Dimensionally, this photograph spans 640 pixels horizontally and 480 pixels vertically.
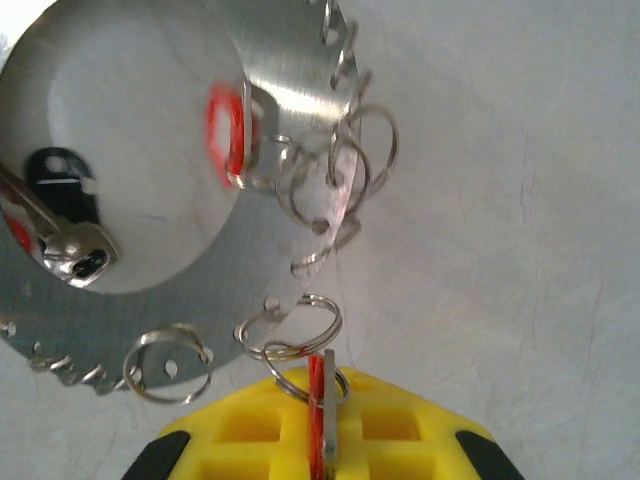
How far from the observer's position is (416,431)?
0.215ft

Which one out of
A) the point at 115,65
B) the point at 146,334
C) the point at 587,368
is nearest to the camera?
the point at 115,65

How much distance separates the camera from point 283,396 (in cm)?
7.7

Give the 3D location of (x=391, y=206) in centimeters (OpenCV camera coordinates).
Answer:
(3.0, -1.4, 15.7)

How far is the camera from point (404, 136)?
14.9 cm

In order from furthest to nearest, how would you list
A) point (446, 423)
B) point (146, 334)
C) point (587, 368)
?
1. point (587, 368)
2. point (146, 334)
3. point (446, 423)

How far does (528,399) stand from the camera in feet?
0.644

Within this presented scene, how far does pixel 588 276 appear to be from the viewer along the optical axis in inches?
7.01

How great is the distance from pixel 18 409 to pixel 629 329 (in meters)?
0.283

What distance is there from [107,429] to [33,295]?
0.072 m

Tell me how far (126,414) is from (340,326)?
10.3 cm

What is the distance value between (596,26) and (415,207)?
93 mm

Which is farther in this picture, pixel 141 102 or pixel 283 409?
pixel 141 102

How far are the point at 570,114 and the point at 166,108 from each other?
0.506 ft

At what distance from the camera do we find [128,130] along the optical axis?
0.452ft

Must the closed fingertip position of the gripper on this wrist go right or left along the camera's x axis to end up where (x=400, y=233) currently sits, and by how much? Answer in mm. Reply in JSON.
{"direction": "right", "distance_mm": 33}

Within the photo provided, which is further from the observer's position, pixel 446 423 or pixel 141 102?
pixel 141 102

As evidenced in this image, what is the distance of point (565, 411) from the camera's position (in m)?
0.202

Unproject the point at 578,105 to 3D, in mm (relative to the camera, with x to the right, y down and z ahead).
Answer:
(104, -54, 153)

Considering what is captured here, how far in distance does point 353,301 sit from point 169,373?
0.263ft

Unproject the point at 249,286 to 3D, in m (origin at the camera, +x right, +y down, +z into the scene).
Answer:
(-0.025, 0.017, 0.151)

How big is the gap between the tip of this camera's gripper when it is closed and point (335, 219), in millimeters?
68

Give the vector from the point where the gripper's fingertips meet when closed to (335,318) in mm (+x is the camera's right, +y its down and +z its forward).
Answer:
(7, -2, 77)

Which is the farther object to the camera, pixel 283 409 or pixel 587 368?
pixel 587 368

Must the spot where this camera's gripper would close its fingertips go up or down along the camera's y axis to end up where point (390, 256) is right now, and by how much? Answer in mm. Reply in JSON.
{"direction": "up", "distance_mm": 29}

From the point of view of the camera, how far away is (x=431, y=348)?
180 mm

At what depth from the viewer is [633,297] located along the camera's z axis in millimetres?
184
